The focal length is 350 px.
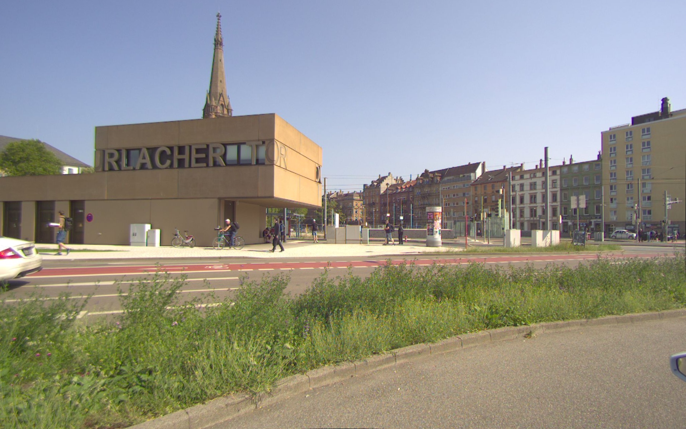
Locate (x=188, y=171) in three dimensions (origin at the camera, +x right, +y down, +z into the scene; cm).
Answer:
(-962, -267, 2147)

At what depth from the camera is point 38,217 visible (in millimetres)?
24617

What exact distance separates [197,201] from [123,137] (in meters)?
6.90

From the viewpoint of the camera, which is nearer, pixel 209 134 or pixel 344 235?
pixel 209 134

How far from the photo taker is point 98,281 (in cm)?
837

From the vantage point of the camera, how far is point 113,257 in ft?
46.9

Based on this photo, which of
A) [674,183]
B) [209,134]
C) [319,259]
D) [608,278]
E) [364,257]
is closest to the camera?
[608,278]

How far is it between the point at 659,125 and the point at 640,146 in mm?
4737

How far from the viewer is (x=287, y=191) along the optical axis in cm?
2234

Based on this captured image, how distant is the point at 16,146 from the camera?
77588 millimetres

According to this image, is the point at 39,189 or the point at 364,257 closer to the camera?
the point at 364,257

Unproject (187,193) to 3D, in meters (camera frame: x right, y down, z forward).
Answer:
(-9.68, -1.37, 21.46)

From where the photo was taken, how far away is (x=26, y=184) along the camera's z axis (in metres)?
24.5

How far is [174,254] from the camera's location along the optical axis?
15.3 metres

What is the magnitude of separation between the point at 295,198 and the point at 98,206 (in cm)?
1286

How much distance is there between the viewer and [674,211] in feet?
224

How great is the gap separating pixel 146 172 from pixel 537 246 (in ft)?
80.0

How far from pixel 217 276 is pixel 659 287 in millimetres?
9924

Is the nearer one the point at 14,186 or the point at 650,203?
the point at 14,186

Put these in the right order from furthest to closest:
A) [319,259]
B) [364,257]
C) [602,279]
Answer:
[364,257] > [319,259] > [602,279]

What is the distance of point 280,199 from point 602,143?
84744mm

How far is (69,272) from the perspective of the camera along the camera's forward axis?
31.4 feet

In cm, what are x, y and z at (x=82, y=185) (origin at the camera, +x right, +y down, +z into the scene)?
(-1740, -198, 2329)
